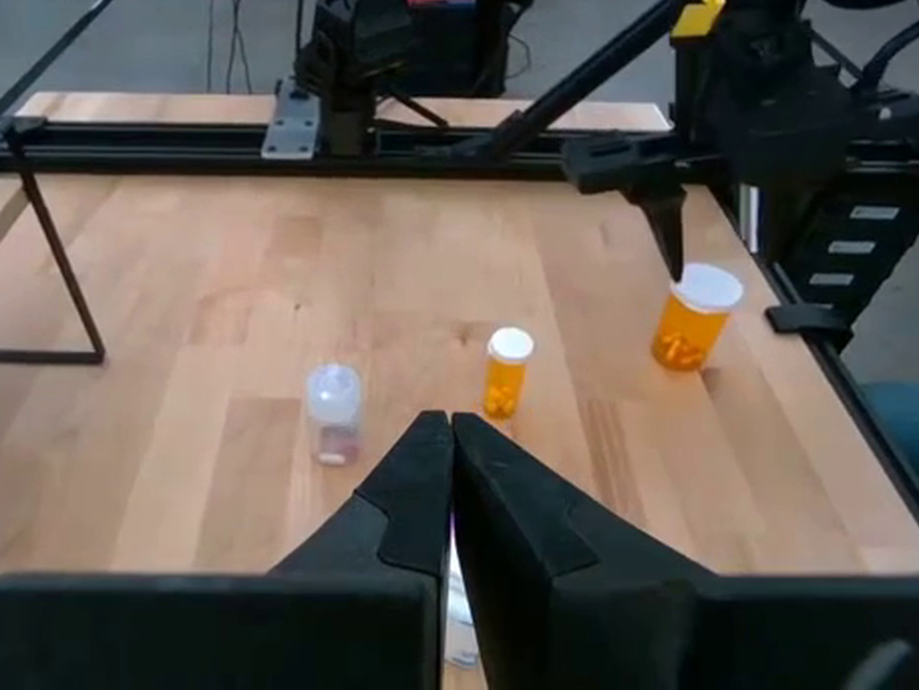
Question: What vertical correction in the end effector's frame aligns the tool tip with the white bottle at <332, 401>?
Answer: Down: 0.108 m.

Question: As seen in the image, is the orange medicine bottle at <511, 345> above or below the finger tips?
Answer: Above.

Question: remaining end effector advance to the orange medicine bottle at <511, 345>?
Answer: 0.272 m.

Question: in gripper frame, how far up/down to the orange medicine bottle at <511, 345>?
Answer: Down: 0.085 m.

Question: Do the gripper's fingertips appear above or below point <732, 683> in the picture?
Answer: Above.

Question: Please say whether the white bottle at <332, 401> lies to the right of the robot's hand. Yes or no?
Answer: No.

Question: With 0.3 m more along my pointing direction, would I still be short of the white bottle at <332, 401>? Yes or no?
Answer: No.

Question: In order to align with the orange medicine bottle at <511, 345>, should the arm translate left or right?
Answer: Right.

